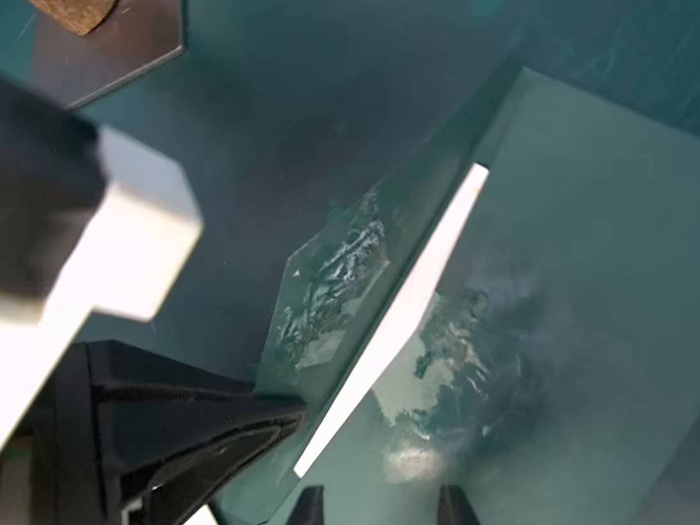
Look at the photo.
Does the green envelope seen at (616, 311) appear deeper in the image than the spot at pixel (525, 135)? no
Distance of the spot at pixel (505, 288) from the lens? 173 millimetres
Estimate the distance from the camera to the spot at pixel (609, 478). 146 millimetres
